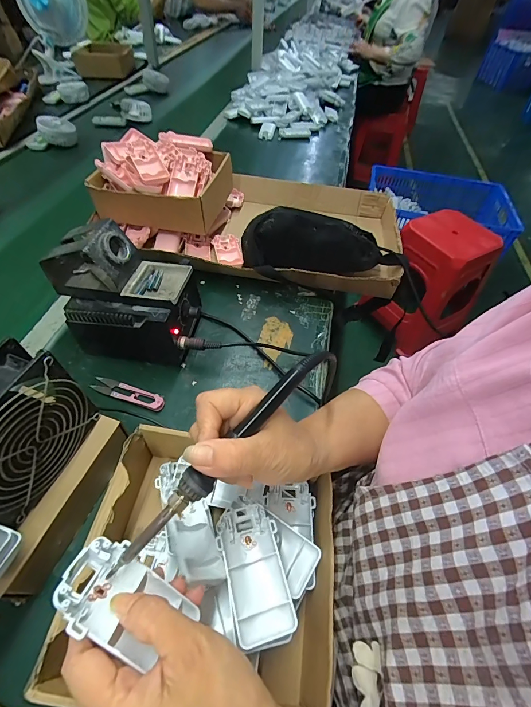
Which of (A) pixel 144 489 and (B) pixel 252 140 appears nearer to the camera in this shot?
(A) pixel 144 489

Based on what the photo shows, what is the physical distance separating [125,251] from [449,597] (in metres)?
0.44

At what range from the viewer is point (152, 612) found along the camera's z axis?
19.2 cm

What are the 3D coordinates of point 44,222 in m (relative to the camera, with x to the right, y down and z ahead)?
(-0.498, -0.295, 0.739)

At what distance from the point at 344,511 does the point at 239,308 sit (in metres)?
0.34

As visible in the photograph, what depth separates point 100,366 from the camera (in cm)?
45.8

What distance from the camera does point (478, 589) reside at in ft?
0.64

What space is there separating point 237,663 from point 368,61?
2.51m

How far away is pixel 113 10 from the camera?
1.77 m

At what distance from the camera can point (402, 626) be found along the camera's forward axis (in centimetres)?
21.2

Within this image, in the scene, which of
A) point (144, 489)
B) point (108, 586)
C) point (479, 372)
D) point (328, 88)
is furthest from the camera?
point (328, 88)

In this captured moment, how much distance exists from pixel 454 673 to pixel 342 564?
0.15 m

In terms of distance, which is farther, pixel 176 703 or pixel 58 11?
pixel 58 11

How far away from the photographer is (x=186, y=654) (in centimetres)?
18.2

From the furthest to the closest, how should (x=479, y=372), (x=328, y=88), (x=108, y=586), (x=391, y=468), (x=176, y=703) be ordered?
(x=328, y=88) → (x=391, y=468) → (x=479, y=372) → (x=108, y=586) → (x=176, y=703)

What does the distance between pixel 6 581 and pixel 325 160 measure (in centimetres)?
105.4

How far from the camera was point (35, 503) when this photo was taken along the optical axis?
0.30 m

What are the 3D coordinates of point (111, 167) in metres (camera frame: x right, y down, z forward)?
(-0.270, -0.327, 0.575)

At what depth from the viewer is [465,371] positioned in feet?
0.79

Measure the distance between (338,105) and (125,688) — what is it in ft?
5.17

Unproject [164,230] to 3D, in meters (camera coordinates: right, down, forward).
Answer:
(-0.186, -0.226, 0.603)

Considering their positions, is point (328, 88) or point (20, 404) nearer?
point (20, 404)

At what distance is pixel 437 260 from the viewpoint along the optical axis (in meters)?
1.17
